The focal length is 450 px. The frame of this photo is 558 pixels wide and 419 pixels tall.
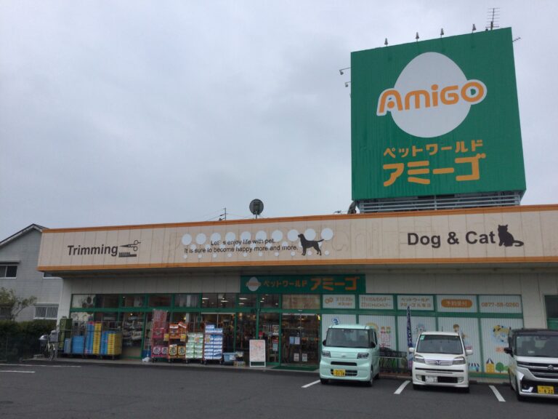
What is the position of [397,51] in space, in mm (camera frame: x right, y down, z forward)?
(6005, -8038, 23031)

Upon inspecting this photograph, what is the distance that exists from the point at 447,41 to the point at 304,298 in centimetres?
1449

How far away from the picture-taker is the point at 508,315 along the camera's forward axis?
1605 cm

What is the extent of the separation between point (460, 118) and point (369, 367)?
1340 cm

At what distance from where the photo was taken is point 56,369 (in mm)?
15852

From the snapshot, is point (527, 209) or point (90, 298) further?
point (90, 298)

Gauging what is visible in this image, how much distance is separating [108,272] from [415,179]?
1475 centimetres

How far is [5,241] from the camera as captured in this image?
1172 inches

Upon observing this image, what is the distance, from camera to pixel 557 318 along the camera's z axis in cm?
1564

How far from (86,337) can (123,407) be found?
12.5 m

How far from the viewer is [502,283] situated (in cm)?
1636

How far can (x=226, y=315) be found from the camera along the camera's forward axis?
19.2 meters

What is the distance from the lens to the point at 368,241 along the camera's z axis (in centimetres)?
1659

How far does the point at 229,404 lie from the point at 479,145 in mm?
16630

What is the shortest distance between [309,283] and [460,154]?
30.4ft

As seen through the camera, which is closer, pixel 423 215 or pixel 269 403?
pixel 269 403

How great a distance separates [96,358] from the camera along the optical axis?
786 inches

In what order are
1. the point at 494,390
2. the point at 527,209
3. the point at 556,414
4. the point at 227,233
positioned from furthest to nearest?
the point at 227,233
the point at 527,209
the point at 494,390
the point at 556,414

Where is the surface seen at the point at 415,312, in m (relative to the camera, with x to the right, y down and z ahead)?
(5.11, 3.86, 16.98)

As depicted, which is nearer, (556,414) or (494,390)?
(556,414)

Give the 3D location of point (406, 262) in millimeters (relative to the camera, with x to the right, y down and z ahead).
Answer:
(4501, 1860, 15984)

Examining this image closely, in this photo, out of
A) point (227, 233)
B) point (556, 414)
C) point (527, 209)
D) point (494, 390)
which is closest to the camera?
point (556, 414)

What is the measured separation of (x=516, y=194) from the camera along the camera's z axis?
2036 cm
